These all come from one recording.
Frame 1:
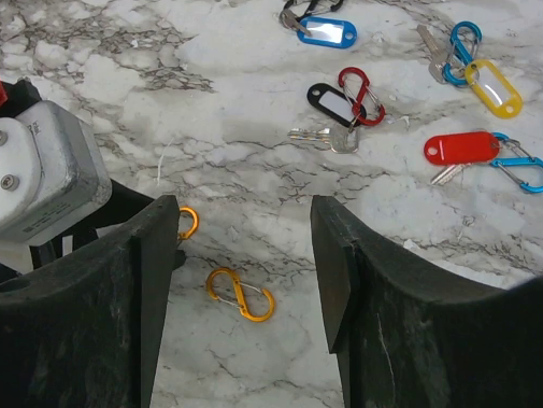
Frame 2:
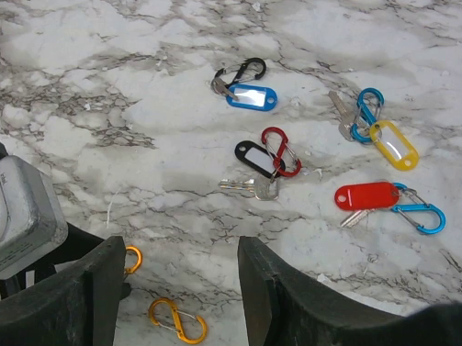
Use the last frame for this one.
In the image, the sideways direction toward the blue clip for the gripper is right.
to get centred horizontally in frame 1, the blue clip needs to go left.
